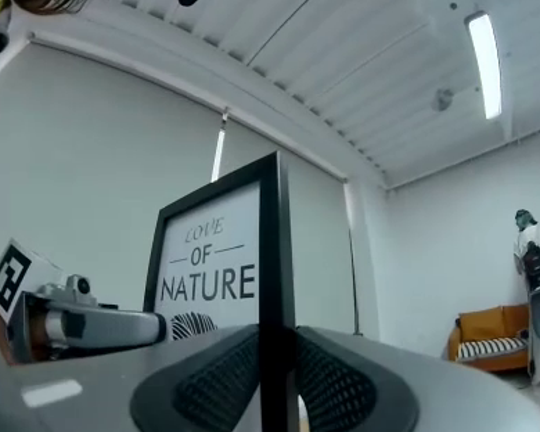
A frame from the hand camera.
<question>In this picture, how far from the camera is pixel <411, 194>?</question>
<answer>2.89 m</answer>
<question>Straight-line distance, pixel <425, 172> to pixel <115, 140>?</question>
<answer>3.66 m</answer>
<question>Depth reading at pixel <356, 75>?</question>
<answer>1.65 m</answer>
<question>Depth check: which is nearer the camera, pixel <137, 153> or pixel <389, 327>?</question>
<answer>Pixel <137, 153></answer>
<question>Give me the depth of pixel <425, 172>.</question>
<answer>2.66 m</answer>
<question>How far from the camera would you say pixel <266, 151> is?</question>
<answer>1.95 m</answer>
